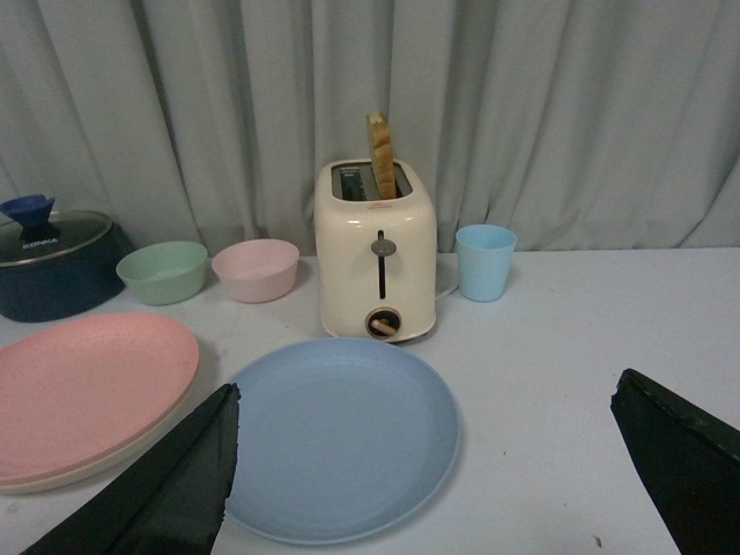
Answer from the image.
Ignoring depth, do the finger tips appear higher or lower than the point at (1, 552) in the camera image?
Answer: higher
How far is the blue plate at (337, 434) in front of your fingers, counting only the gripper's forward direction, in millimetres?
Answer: about 215 millimetres
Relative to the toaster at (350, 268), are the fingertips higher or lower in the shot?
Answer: lower
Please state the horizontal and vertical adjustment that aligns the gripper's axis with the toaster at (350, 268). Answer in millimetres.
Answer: 29 millimetres to the left, 153 millimetres down
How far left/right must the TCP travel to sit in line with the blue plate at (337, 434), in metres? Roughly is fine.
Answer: 0.04 metres to the left
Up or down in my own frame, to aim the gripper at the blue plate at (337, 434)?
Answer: down
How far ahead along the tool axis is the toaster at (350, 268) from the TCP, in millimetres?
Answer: about 339 millimetres
